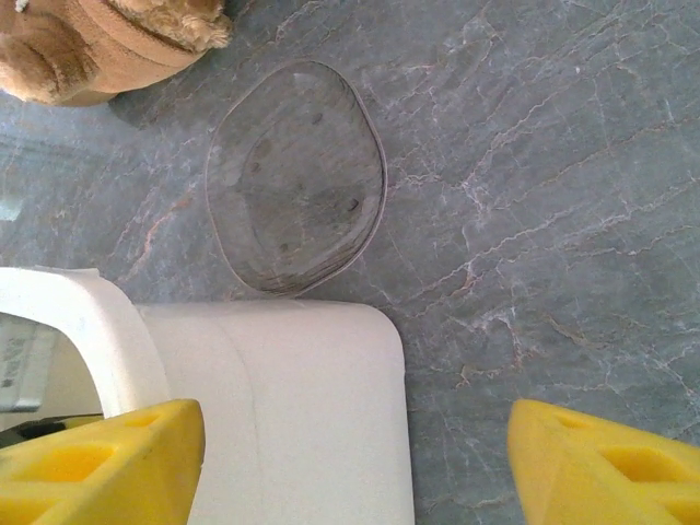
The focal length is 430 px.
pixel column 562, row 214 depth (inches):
8.2
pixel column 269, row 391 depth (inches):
6.2
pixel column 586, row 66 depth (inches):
8.0
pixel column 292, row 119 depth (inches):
11.7
